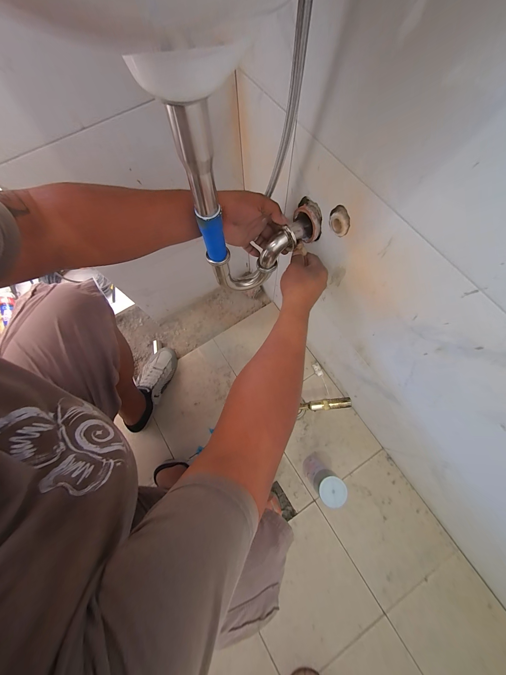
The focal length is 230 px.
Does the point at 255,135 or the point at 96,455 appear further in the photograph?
the point at 255,135

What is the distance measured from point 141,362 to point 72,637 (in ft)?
2.55

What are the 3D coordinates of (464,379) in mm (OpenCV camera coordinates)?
(295, 58, 322)

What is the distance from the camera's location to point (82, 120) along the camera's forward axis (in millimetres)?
326

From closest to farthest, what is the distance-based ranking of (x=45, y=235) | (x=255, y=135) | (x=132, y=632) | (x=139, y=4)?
(x=139, y=4), (x=132, y=632), (x=45, y=235), (x=255, y=135)

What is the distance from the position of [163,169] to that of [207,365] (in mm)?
554

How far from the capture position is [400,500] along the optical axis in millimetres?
675

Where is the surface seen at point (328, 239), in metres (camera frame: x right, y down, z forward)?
(0.133, -0.173, 0.407)

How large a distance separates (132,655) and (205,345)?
72.0 cm

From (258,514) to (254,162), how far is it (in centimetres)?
62.7

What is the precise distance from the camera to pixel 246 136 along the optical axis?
463 mm

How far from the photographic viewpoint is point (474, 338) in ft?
0.91

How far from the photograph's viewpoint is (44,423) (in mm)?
255

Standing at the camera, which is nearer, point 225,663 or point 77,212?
point 77,212

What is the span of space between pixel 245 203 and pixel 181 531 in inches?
15.80

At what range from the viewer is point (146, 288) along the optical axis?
678 mm

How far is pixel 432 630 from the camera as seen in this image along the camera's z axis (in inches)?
23.56

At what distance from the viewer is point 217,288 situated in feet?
2.91

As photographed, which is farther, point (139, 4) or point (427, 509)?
point (427, 509)

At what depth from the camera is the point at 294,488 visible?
2.271 feet

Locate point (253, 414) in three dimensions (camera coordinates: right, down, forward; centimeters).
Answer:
(0.0, 8.8, 26.5)

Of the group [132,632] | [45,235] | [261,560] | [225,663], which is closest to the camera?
[132,632]

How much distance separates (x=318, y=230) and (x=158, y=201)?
0.26 metres
